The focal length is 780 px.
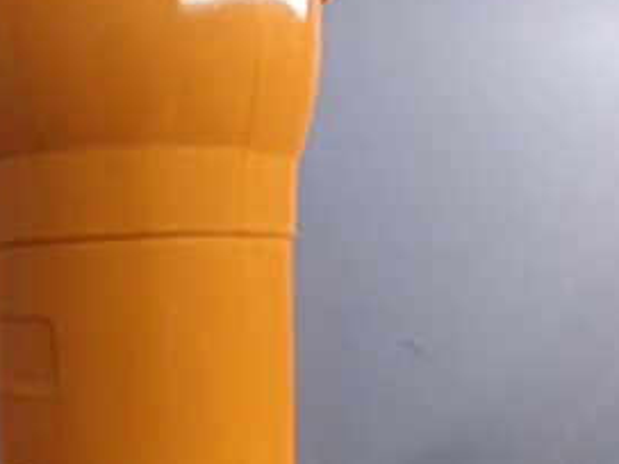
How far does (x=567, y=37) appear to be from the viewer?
0.742 meters

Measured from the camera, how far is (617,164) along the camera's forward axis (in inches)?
29.36

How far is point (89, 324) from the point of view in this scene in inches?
2.46

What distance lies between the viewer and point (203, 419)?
0.214 ft

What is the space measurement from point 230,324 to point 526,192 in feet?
2.383

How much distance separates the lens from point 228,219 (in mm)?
66

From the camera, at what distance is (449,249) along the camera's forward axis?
2.518ft

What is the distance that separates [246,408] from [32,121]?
0.031 meters

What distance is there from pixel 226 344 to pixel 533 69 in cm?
73.9

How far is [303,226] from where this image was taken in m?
0.779

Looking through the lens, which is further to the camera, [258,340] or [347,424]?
[347,424]

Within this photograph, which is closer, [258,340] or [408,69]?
[258,340]

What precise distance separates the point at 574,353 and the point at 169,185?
0.764 m

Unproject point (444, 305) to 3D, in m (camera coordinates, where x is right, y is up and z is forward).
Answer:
(0.136, -0.071, 0.772)

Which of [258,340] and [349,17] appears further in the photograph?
[349,17]

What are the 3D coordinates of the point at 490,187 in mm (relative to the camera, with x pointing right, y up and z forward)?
(179, 45, 759)

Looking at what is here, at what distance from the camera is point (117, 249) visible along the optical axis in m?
0.062

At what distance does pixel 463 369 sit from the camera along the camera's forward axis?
77.4 cm

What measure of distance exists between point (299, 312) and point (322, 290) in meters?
0.033

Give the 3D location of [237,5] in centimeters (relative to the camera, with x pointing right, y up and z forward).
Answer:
(-0.5, 1.9, 6.3)

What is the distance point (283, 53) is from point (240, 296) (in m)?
0.022
